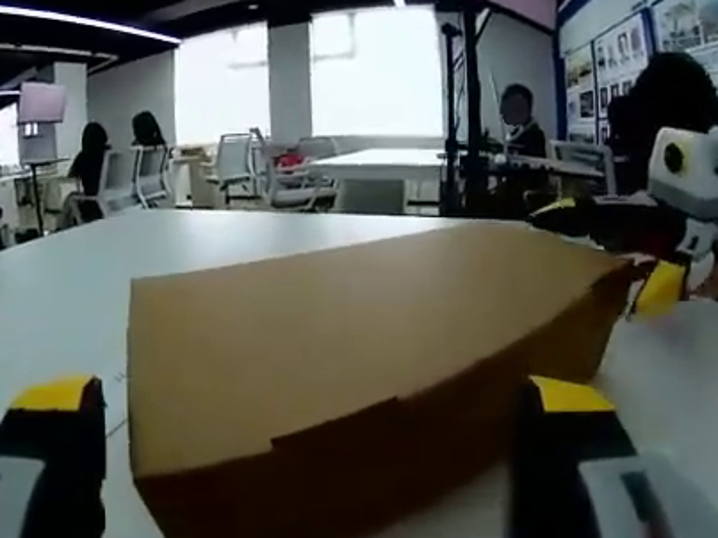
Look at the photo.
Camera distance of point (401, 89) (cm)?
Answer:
433.3 centimetres
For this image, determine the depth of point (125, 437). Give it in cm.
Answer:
18.0 centimetres
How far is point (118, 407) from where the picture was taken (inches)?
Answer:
8.0 inches
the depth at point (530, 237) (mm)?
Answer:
279 millimetres
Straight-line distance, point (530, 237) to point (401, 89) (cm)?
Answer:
463.4 centimetres
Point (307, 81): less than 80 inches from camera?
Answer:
no
